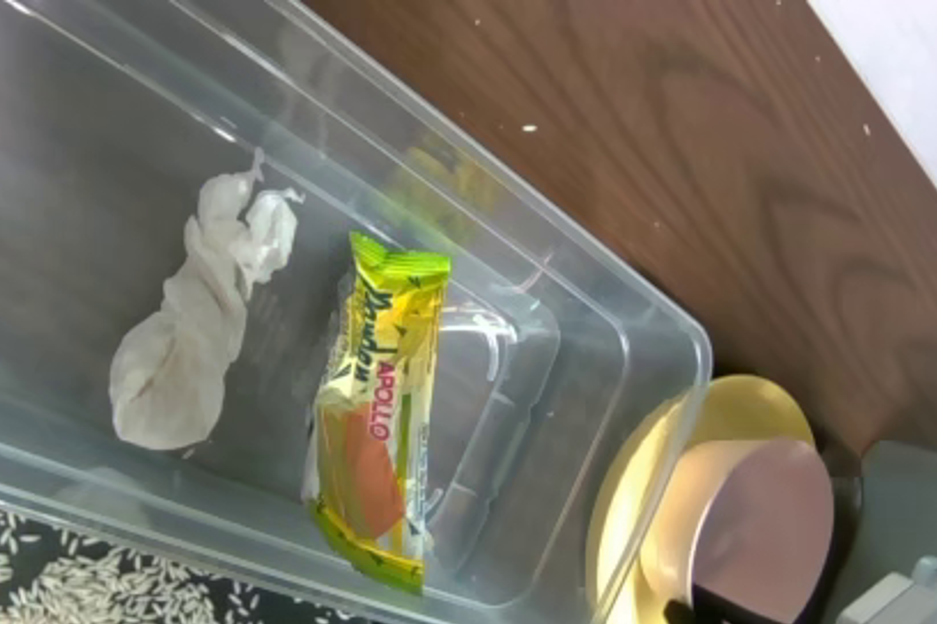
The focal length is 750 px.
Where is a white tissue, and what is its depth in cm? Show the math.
Pixel: (180, 347)
Edges: (141, 444), (259, 173)
Span in the image = sqrt((259 - 141)**2 + (444 - 173)**2) = 296 px
True span ~ 10.1 cm
Distance = focal length * true span / span in the image = 750 * 10.1 / 296 = 25.6 cm
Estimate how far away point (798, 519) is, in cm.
42.0
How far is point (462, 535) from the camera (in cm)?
35.2
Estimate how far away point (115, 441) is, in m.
0.267
